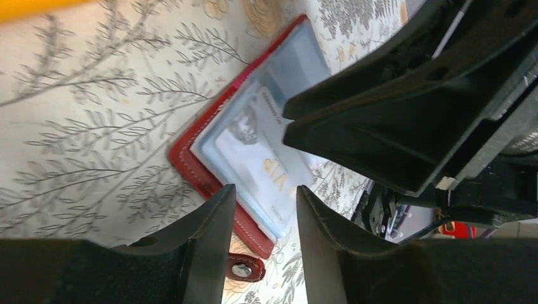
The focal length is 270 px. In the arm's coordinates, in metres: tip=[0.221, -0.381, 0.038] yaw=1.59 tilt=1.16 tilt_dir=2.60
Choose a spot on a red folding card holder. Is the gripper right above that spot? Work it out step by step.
Red folding card holder: at (202, 180)
Going straight down, the gripper lands at: (231, 185)
Gap right in the picture: about -0.024 m
Gap up in the picture: about 0.005 m
Picture right, in the arm's axes = (cos(yaw), sin(yaw)) = (cos(1.59), sin(1.59)) = (-0.019, 1.000)
Picture up, in the arm's axes = (-sin(yaw), cos(yaw)) = (-1.000, -0.019)
Move = gap right * picture right + gap up * picture up = -0.024 * (-0.019, 1.000) + 0.005 * (-1.000, -0.019) = (-0.005, -0.024) m
Target = tip + move = (0.221, -0.381) + (-0.005, -0.024) = (0.216, -0.405) m
Distance to move = sqrt((-0.005)^2 + (-0.024)^2) = 0.025 m
Lined up (within 0.02 m)? 0.025 >= 0.02, so no
